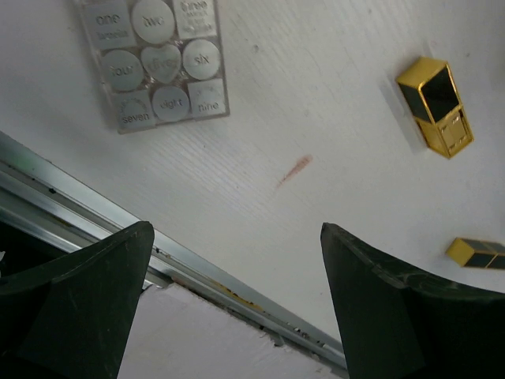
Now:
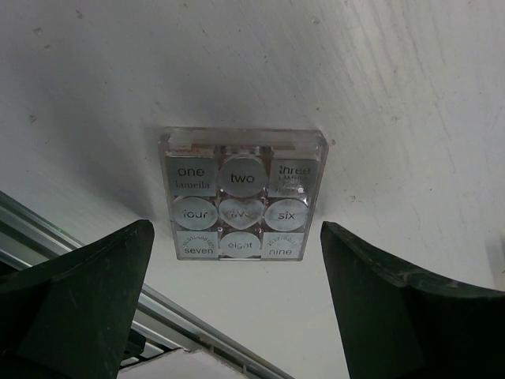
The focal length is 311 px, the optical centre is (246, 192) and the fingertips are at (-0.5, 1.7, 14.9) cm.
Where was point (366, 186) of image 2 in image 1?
[263, 33]
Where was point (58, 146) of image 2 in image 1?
out of view
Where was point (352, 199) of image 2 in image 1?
[255, 49]
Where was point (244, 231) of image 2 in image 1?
[170, 85]
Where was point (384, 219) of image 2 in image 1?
[289, 68]
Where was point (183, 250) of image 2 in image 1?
[122, 120]
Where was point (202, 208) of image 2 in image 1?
[127, 61]
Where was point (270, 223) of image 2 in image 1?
[190, 71]
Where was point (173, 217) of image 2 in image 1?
[104, 78]
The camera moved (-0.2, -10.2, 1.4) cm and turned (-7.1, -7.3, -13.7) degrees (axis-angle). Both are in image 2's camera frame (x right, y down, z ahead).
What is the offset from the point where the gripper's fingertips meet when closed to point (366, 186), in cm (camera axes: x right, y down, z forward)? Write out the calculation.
Same point in image 1: (263, 33)
Lens distortion: small
With the camera's turn undone = (263, 33) rotated by (7.1, 7.3, 13.7) degrees = (352, -9)
Parallax in y = -9 − 186 = -195 px
Pixels from centre = -9 − 192 = -201 px
Depth = (focal length × move down − pixels from centre × move ahead) / parallax = (311 × (-10.2) − (-201) × 1.4) / (-195) = (-3172.2 − (-281.4)) / (-195) = -2890.8 / (-195) = 14.8 cm
Right of the camera = (x − centre x) × depth / focal length = (366 − 246) × 14.8 / 311 = 5.7 cm
Down from the camera = (y − centre y) × depth / focal length = (186 − 192) × 14.8 / 311 = -0.3 cm
From the fingertips = (right, down, depth) − fingertips = (5.7, -0.3, 14.8) − (-0.5, 1.7, 14.9) = (6.2, -2.0, -0.1) cm
Would the fingertips close on that exact spot? no
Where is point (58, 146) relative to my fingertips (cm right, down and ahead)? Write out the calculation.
Same point in image 1: out of view, so can't triangulate
Depth by eye ≈ 13.0 cm
Right of the camera = (x − centre x) × depth / focal length = (58 − 246) × 13.0 / 311 = -7.9 cm
Down from the camera = (y − centre y) × depth / focal length = (146 − 192) × 13.0 / 311 = -1.9 cm
From the fingertips = (right, down, depth) − fingertips = (-7.9, -1.9, 13.0) − (-0.5, 1.7, 14.9) = (-7.4, -3.6, -1.9) cm
Would the fingertips close on that exact spot? no
